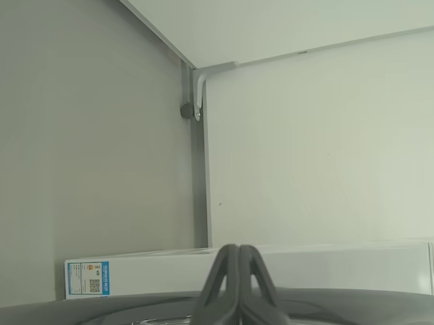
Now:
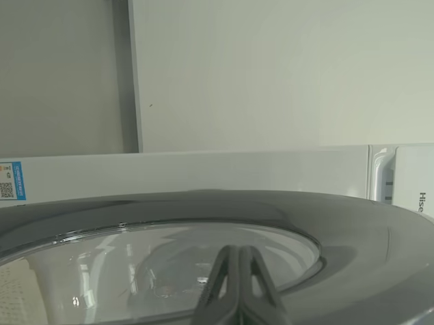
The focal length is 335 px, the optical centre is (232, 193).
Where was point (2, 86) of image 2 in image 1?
[100, 199]
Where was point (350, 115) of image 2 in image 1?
[418, 211]
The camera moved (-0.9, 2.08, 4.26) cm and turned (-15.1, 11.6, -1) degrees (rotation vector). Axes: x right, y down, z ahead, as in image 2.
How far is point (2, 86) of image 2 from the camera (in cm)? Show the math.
Match in image 1: (100, 199)
Lens distortion: too large to triangulate
Depth ≈ 62.0 cm
